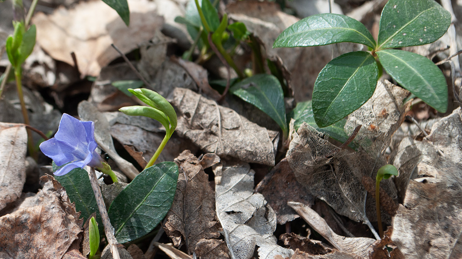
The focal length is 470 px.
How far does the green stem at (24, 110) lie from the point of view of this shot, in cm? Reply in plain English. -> The green stem at (24, 110) lies at roughly 25.0 centimetres from the camera.
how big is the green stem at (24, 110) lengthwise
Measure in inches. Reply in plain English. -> The longest visible dimension of the green stem at (24, 110) is 1.9 inches.
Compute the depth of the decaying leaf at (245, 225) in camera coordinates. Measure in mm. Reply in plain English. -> The estimated depth of the decaying leaf at (245, 225) from the camera is 202 millimetres.
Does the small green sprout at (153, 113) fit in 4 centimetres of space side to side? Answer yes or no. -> Yes
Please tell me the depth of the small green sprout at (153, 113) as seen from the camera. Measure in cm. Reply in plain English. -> Looking through the camera, the small green sprout at (153, 113) is about 19.4 centimetres away.
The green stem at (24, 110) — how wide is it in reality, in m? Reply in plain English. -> The true width of the green stem at (24, 110) is 0.002 metres.
